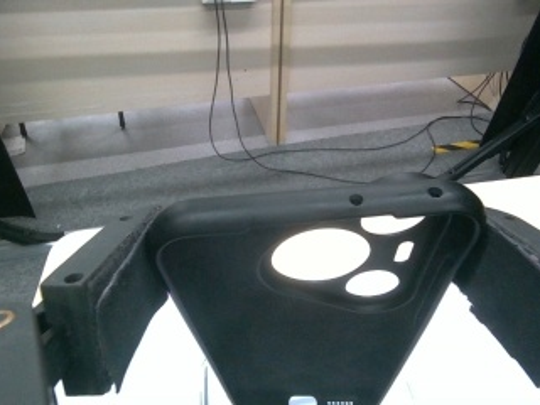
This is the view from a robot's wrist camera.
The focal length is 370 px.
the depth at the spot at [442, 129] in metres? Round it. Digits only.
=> 1.8
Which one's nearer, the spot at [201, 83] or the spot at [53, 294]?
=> spot at [53, 294]
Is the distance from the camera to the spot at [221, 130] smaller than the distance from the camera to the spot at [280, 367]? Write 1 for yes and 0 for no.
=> 0
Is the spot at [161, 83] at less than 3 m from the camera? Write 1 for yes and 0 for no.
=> 1
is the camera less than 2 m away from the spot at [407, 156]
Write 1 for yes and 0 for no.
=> 1
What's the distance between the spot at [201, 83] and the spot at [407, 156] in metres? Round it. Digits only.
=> 0.9
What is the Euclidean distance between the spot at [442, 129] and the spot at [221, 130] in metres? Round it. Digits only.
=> 1.1
